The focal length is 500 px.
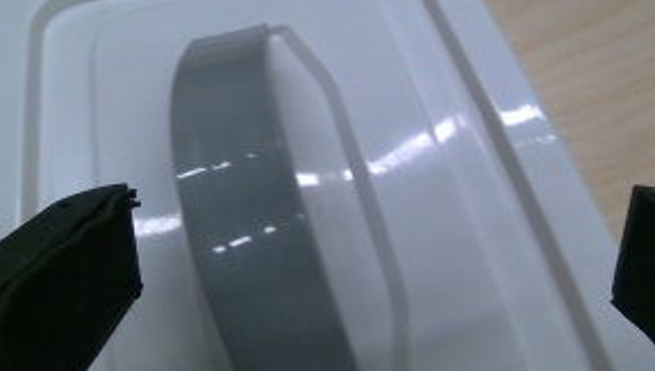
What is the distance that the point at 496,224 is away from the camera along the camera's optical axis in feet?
0.474

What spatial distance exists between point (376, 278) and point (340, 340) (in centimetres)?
4.0

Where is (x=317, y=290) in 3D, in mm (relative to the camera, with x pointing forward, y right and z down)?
(101, -2, 21)

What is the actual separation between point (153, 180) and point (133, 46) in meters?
0.054

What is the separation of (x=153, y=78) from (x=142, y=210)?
48 mm

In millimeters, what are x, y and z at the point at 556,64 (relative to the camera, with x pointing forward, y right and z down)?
(172, 81, -43)

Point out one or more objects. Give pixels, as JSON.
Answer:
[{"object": "white lid", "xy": [308, 178]}]

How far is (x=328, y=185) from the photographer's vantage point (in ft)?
0.488

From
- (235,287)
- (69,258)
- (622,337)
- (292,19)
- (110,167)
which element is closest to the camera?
(69,258)

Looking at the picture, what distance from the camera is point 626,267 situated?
8.4 cm

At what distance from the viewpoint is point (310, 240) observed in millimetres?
102

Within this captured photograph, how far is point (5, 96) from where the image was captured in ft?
0.519

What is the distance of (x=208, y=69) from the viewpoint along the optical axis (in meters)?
0.122

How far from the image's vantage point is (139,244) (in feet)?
0.473

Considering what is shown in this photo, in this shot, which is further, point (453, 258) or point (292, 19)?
point (292, 19)

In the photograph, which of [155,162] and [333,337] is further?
[155,162]

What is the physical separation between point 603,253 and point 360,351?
73 mm

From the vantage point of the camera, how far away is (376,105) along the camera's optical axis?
160 mm
